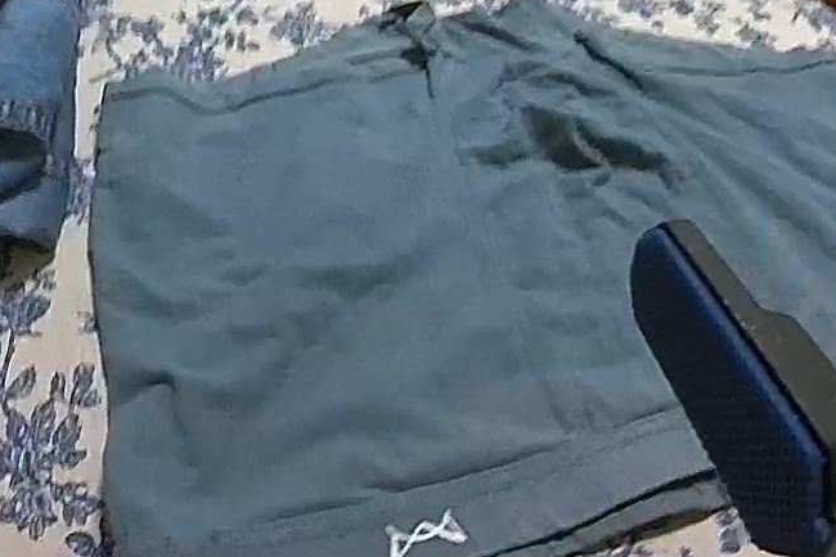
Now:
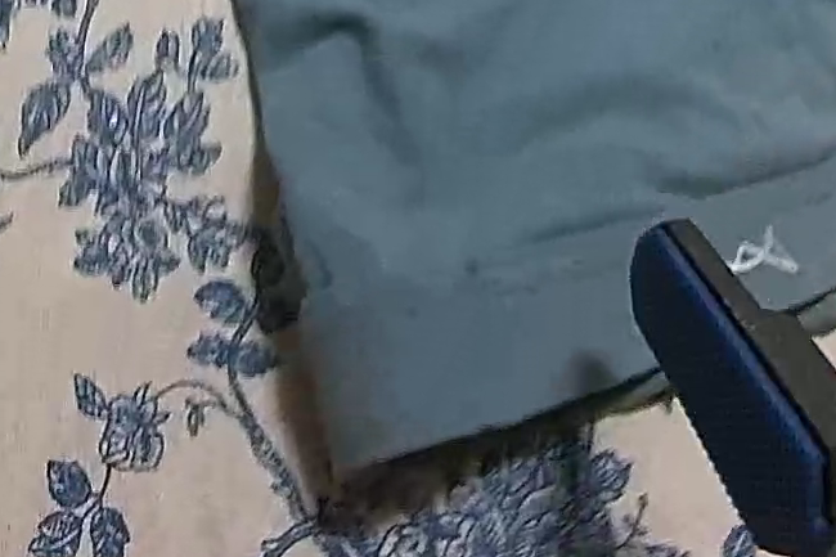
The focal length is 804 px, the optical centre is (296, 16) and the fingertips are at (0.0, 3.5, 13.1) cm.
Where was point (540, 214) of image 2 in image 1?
[280, 501]
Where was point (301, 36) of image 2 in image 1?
[136, 385]
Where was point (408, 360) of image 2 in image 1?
out of view
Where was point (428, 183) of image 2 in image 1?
[204, 482]
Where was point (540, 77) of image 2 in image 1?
[297, 412]
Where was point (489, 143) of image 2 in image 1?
[250, 457]
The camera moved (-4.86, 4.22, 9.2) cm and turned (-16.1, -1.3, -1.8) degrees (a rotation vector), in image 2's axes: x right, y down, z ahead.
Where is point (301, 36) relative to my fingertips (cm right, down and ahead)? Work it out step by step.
Same point in image 1: (136, 385)
Lens distortion: too large to triangulate
Depth by eye ≈ 16.9 cm
Right of the camera = (x - centre x) * depth / focal length = (301 - 296) * 16.9 / 804 = 0.1 cm
Down from the camera = (y - centre y) * depth / focal length = (36 - 16) * 16.9 / 804 = 0.4 cm
From the fingertips = (right, down, depth) - fingertips = (0.1, 0.4, 16.9) - (0.0, 3.5, 13.1) = (0.1, -3.1, 3.8) cm
Between the fingers? no
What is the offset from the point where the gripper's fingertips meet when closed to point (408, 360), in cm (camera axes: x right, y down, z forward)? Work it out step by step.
Same point in image 1: out of view, so can't triangulate
Depth by eye ≈ 11.6 cm
Right of the camera ≈ 1.7 cm
Down from the camera ≈ 5.4 cm
From the fingertips = (right, down, depth) - fingertips = (1.7, 5.4, 11.6) - (0.0, 3.5, 13.1) = (1.7, 1.9, -1.5) cm
Between the fingers? maybe
